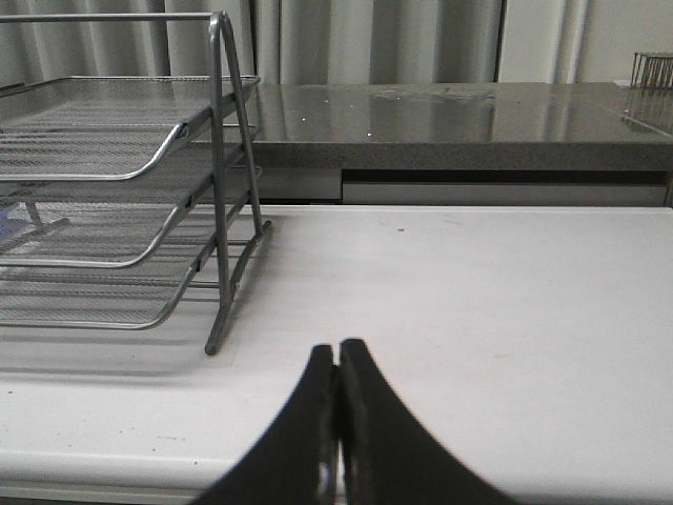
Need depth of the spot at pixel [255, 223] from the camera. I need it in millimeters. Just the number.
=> 622
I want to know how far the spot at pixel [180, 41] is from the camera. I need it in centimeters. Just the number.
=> 129.8
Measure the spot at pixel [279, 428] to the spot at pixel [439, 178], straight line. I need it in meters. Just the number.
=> 0.687
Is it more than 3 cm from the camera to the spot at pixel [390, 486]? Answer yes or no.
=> yes
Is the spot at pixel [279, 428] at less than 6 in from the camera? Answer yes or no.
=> yes
